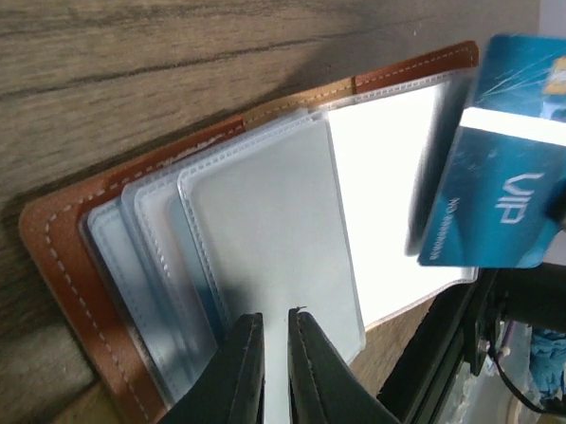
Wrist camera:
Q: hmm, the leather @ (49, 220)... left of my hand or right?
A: Left
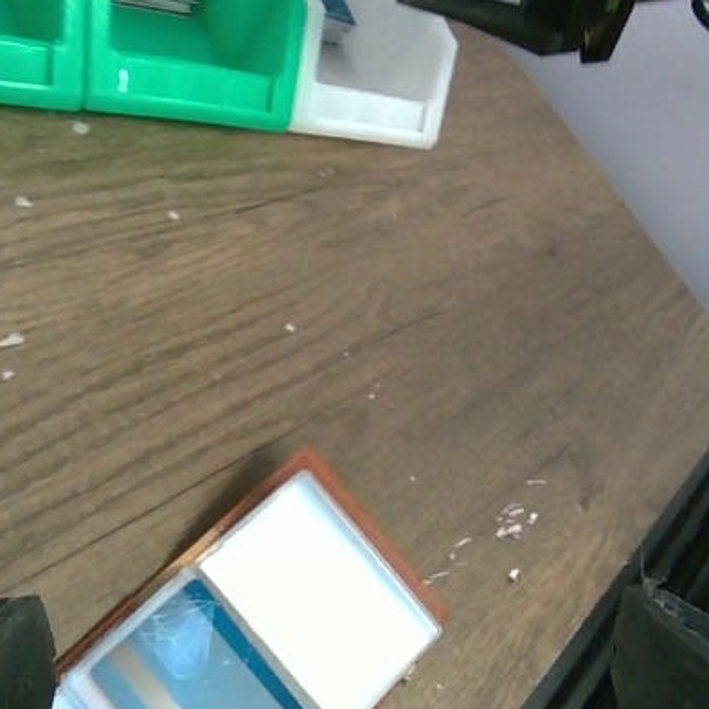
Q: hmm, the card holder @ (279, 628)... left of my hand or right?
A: Left
